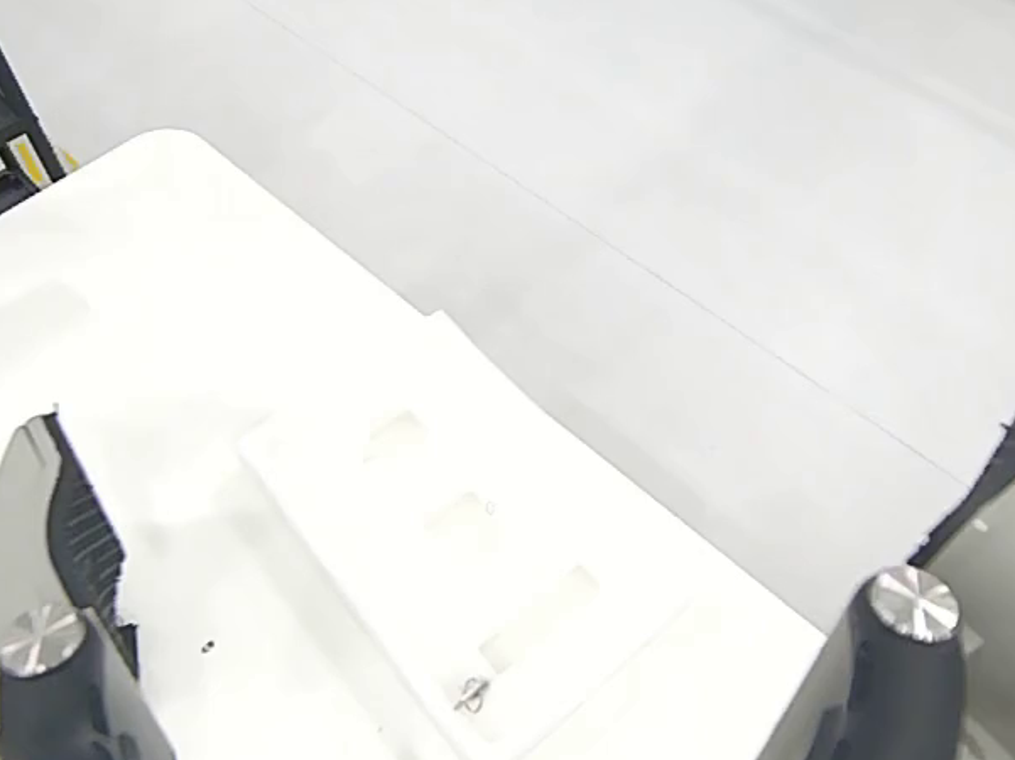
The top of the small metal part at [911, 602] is 50.2 centimeters above the table.
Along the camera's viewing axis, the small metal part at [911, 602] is 8.2 centimeters out.
